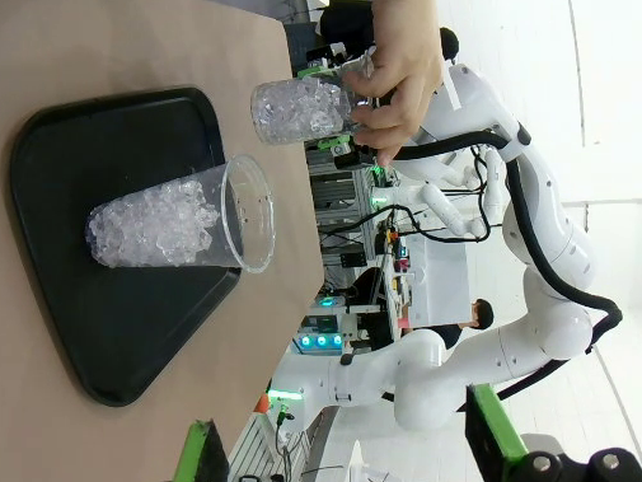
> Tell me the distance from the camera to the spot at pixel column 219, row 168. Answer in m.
0.32 meters.
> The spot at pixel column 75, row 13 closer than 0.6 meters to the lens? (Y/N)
Y.
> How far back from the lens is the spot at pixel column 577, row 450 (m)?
2.76 meters.
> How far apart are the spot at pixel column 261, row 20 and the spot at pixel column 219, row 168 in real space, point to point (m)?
0.57 meters.
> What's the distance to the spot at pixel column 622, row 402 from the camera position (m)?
2.99 meters.
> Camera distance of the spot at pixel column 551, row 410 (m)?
3.25 meters.
